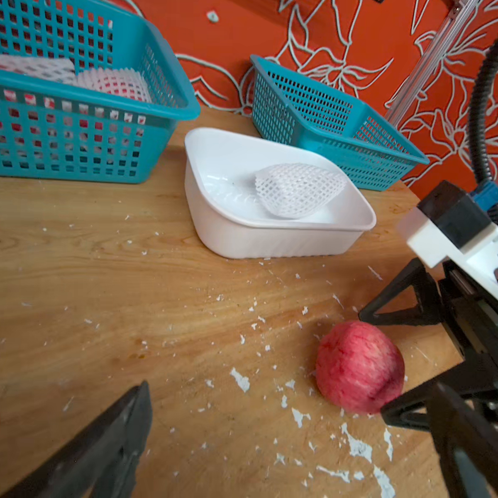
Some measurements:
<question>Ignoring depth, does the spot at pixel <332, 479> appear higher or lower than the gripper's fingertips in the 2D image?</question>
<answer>Lower</answer>
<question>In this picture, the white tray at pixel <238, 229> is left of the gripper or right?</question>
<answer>Left</answer>
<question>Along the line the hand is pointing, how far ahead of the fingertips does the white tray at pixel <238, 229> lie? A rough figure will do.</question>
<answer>~18 cm</answer>
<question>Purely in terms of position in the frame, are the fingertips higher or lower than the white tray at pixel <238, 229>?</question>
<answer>Lower</answer>
